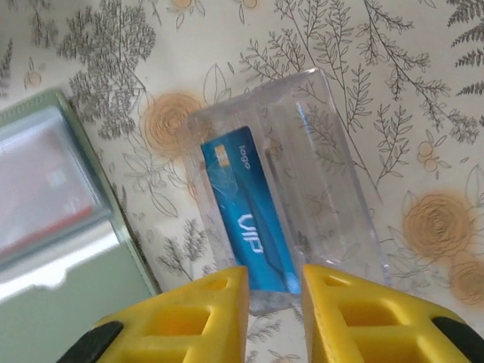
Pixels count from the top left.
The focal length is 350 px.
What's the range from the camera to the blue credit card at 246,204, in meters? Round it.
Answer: Roughly 0.18 meters.
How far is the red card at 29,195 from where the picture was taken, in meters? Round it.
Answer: Roughly 0.20 meters.
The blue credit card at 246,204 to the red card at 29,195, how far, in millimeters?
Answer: Roughly 128 millimeters.
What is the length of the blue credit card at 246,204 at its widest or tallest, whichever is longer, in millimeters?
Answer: Roughly 84 millimeters.
